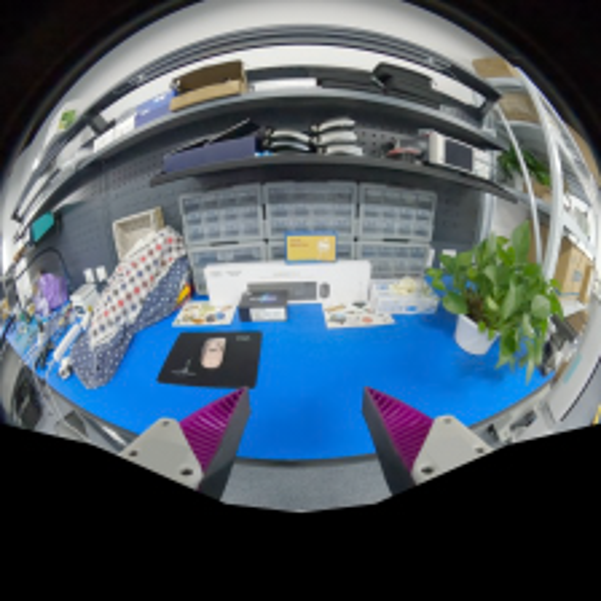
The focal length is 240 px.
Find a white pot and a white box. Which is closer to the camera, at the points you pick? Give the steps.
White pot: pixel (468, 336), depth ≈ 51.0 cm
White box: pixel (342, 280), depth ≈ 73.7 cm
Comparison: 51.0 < 73.7
Closer to the camera: white pot
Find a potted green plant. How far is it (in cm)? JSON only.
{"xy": [492, 291], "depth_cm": 41.3}
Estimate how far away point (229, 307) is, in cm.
77.8
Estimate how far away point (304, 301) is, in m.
0.777
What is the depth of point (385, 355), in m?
0.557
